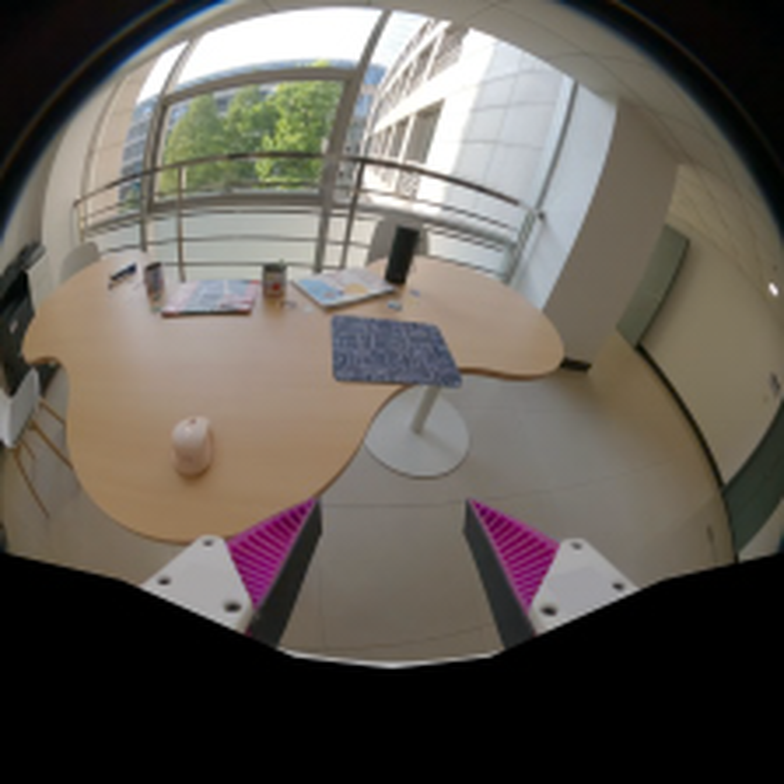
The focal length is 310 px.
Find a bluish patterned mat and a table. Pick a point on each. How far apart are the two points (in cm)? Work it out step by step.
Bluish patterned mat: at (393, 351), depth: about 73.9 cm
Table: at (211, 379), depth: about 54.7 cm
Difference across the image: about 37.8 cm
Depth difference = 73.9 - 54.7 = 19.2 cm
Distance = sqrt(difference across the image^2 + depth difference^2) = sqrt(37.8^2 + 19.2^2) = 42.4 cm
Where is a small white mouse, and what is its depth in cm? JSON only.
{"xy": [190, 442], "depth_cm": 39.6}
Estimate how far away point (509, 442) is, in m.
1.675
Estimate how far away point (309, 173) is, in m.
1.611
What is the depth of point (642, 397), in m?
2.579
